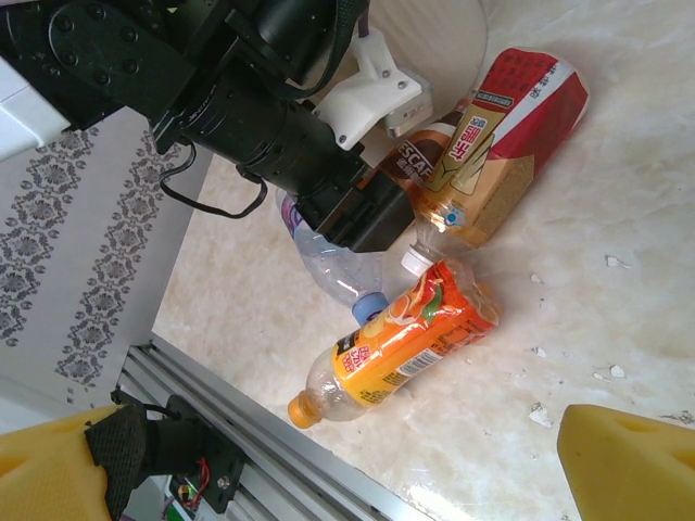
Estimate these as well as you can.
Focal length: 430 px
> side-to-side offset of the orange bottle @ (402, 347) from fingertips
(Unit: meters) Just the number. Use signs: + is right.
+0.040
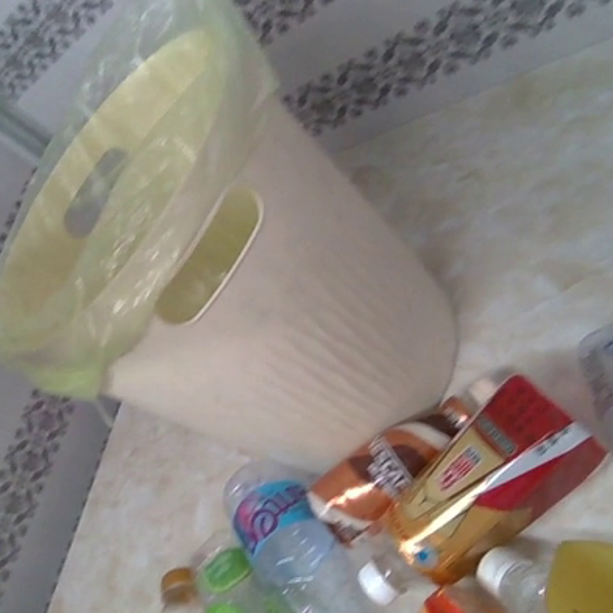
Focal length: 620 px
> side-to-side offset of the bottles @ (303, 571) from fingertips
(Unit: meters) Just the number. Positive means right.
+0.045
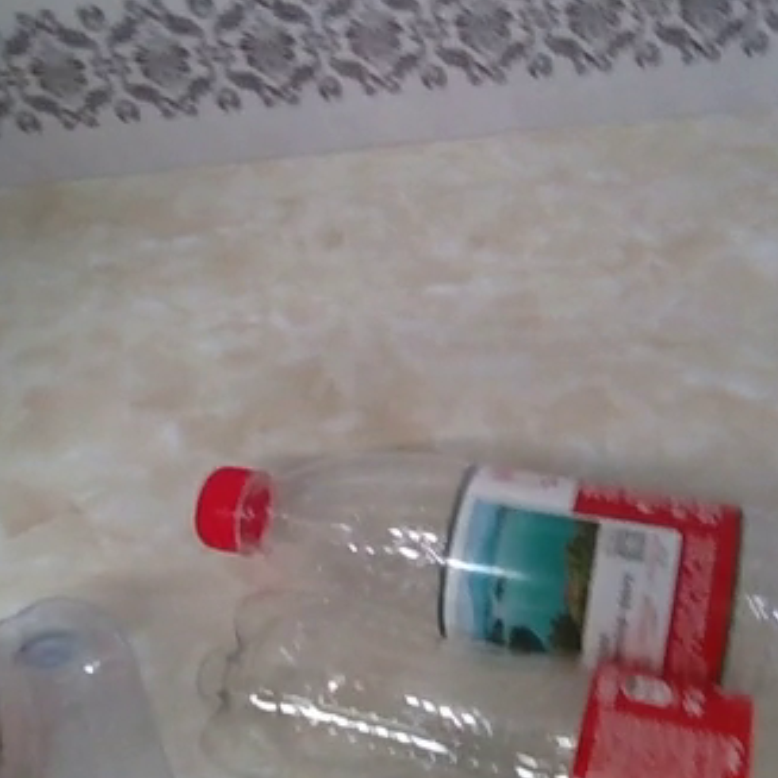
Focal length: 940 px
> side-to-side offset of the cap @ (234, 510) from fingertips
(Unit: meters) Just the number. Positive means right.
-0.072
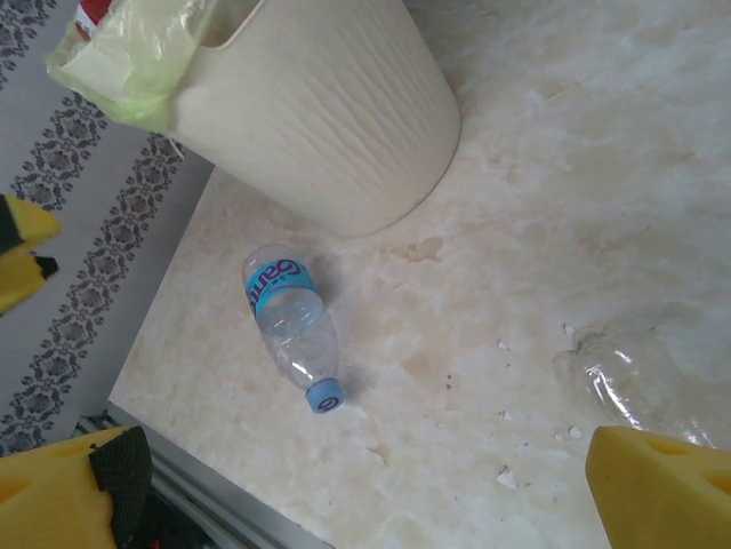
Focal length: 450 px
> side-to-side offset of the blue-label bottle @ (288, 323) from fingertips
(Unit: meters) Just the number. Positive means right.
-0.073
